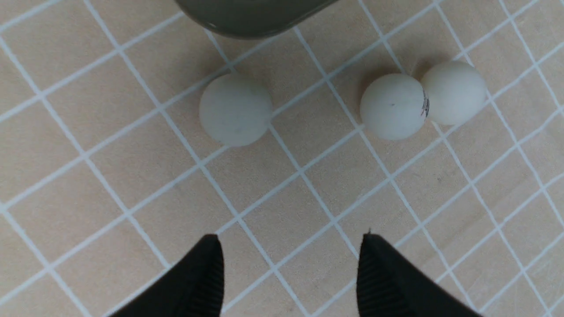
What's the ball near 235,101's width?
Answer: 38 mm.
